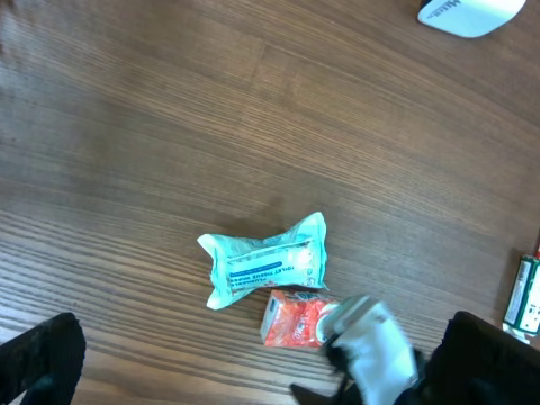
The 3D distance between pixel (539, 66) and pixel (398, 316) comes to 353mm.
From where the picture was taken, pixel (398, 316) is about 434mm away.
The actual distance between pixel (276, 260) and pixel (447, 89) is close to 280mm.
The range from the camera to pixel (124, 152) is 332mm.
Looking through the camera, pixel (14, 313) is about 322mm away.
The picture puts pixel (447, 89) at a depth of 417mm.
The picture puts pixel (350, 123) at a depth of 389mm.
